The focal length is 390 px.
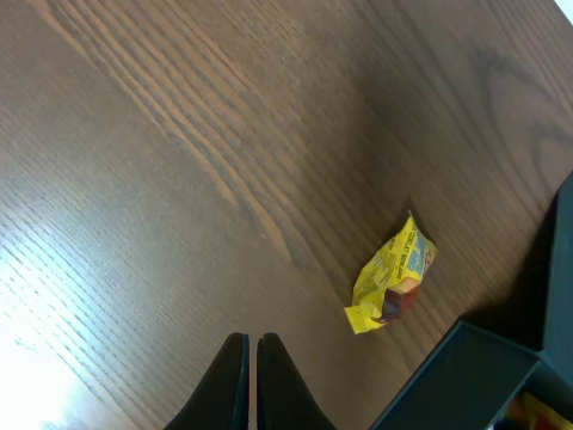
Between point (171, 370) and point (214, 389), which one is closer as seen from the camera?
point (214, 389)

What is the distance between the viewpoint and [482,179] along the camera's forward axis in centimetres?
37.1

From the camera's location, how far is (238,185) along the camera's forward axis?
308 mm

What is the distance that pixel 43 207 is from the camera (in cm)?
26.9

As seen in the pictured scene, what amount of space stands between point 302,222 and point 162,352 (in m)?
0.152

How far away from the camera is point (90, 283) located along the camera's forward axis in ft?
0.918

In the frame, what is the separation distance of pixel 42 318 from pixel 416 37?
382 millimetres

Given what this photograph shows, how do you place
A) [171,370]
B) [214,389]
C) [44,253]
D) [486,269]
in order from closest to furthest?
[214,389]
[44,253]
[171,370]
[486,269]

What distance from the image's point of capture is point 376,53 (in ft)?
1.110

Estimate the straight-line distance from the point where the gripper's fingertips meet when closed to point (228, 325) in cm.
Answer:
22.5

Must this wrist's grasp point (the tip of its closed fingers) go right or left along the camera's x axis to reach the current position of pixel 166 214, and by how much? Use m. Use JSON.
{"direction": "left", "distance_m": 0.084}

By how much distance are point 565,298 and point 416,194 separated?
14.1cm

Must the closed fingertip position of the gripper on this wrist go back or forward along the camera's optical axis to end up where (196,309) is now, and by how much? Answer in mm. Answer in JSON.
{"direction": "forward", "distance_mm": 208}

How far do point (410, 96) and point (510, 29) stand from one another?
0.122 m

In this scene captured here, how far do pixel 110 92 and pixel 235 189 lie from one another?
12.0cm

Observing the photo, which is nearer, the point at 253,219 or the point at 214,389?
the point at 214,389

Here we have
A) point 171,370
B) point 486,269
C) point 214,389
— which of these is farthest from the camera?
point 486,269

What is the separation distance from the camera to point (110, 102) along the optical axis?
28.0 centimetres

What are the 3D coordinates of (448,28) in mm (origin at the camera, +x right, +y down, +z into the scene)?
(143, -166, 357)

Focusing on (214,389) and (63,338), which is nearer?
(214,389)

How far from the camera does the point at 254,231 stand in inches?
12.34

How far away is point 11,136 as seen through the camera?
26.2 cm

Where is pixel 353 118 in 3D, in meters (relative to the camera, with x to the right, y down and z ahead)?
(0.056, -0.081, 0.334)

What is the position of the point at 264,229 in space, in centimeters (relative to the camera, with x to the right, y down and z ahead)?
(-1.9, 1.2, 31.6)

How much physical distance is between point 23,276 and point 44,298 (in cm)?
2.2

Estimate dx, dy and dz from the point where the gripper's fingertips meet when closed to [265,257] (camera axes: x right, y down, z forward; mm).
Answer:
(-8, 1, 222)

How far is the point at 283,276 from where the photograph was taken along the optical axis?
0.321 m
